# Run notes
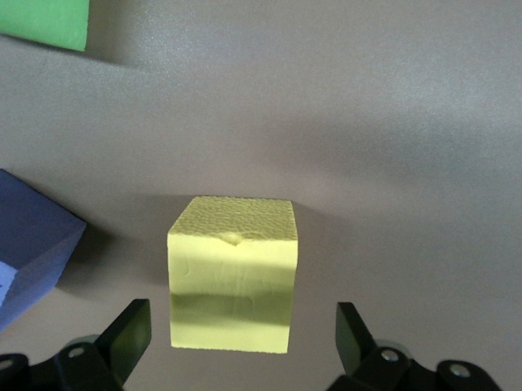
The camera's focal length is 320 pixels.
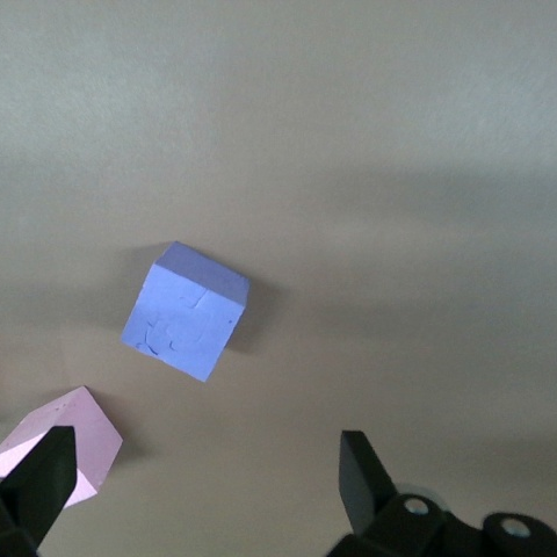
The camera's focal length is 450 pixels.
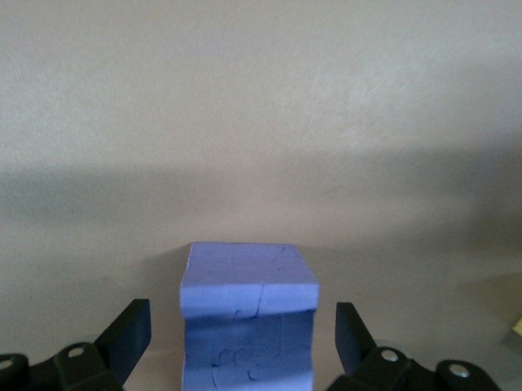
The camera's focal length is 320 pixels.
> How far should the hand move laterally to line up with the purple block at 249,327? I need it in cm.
0.4 cm right
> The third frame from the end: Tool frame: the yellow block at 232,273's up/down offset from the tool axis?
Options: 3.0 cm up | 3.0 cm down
3.0 cm up
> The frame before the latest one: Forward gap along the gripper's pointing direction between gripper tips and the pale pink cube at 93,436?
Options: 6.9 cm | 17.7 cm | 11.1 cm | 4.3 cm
17.7 cm
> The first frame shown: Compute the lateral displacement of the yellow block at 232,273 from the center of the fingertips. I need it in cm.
0.4 cm left
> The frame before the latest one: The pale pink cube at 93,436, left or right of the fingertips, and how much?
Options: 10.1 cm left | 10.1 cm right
10.1 cm left
